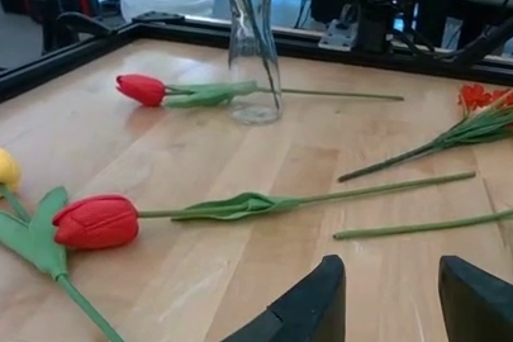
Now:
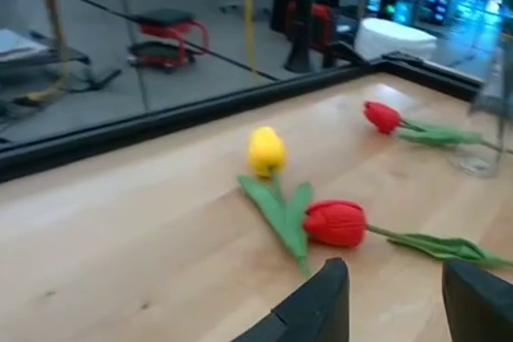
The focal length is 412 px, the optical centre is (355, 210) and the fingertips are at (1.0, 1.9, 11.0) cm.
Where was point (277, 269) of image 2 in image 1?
[35, 300]
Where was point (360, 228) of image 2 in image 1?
[129, 219]
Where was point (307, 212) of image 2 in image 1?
[54, 222]
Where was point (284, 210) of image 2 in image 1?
[28, 230]
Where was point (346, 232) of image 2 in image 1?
[111, 229]
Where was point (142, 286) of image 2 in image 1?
out of view
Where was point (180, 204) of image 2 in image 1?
out of view
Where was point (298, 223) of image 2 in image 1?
[49, 238]
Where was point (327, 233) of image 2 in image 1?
[87, 238]
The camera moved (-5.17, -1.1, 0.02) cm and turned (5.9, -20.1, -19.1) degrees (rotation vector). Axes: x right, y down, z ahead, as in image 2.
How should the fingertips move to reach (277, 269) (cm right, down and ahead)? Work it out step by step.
Same point in image 1: (35, 300)
Lens distortion: small
With the camera's turn undone = (35, 300) rotated by (-5.9, 20.1, 19.1) degrees = (203, 254)
Shift in x = 203 - 277 = -74 px
Pixels from centre = 203 - 355 = -152 px
Depth = (focal length * move right - pixels from centre * move ahead) / shift = (412 * (-5.17) - (-152) * 0.02) / (-74) = (-2130.04 - (-3.04)) / (-74) = -2127 / (-74) = 28.7 cm
Right of the camera = (x - centre x) * depth / focal length = (277 - 355) * 28.7 / 412 = -5.4 cm
Down from the camera = (y - centre y) * depth / focal length = (269 - 210) * 28.7 / 412 = 4.1 cm
Offset = (right, down, depth) - fingertips = (-5.4, 4.1, 28.7) - (1.0, 1.9, 11.0) = (-6.4, 2.2, 17.7) cm
Between the fingers? no
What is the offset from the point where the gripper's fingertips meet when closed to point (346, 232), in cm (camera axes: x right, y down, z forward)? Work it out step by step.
Same point in image 1: (111, 229)
Lens distortion: small
With the camera's turn undone = (111, 229) rotated by (-5.9, 20.1, 19.1) degrees = (276, 217)
Shift in x = 276 - 346 = -70 px
Pixels from centre = 276 - 355 = -79 px
Depth = (focal length * move right - pixels from centre * move ahead) / shift = (412 * (-5.17) - (-79) * 0.02) / (-70) = (-2130.04 - (-1.58)) / (-70) = -2128.46 / (-70) = 30.4 cm
Right of the camera = (x - centre x) * depth / focal length = (346 - 355) * 30.4 / 412 = -0.7 cm
Down from the camera = (y - centre y) * depth / focal length = (232 - 210) * 30.4 / 412 = 1.6 cm
Offset = (right, down, depth) - fingertips = (-0.7, 1.6, 30.4) - (1.0, 1.9, 11.0) = (-1.7, -0.3, 19.4) cm
Between the fingers? no
